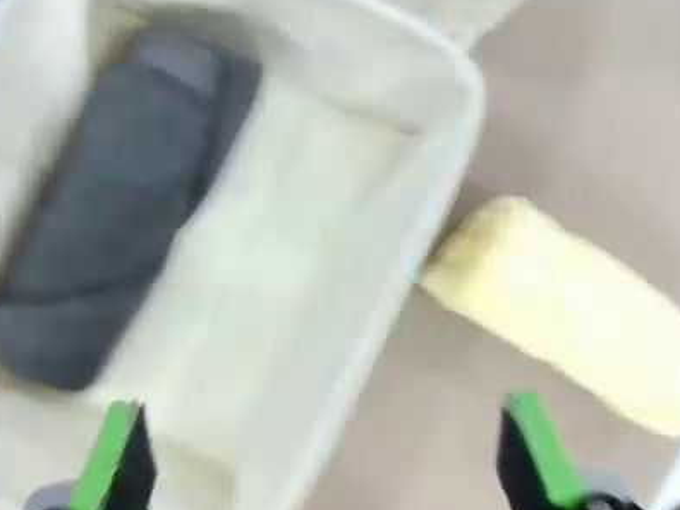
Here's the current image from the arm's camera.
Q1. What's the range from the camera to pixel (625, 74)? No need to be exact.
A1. Depth: 16 inches.

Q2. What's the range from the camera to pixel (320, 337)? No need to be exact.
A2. Depth: 13 inches.

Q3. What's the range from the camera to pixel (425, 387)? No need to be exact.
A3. Depth: 16 inches.

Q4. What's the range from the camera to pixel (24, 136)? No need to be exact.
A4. Depth: 12 inches.

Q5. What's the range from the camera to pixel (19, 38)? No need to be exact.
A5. Depth: 10 inches.

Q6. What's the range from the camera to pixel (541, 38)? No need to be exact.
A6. Depth: 16 inches.

